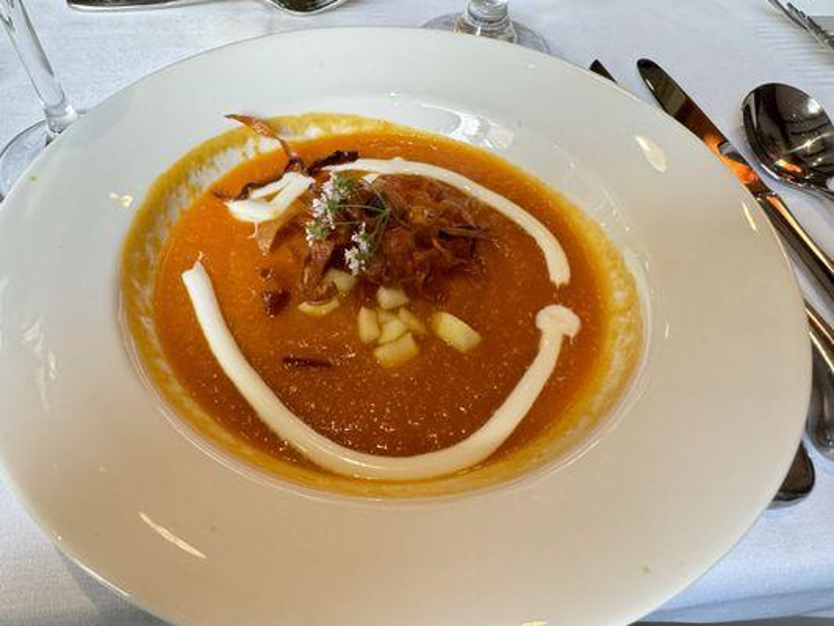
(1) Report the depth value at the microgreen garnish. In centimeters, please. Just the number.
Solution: 41.0
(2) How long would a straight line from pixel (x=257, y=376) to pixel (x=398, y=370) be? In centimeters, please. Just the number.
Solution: 5.3
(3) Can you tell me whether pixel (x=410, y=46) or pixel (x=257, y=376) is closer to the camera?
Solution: pixel (x=257, y=376)
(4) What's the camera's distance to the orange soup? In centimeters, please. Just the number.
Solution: 40.7
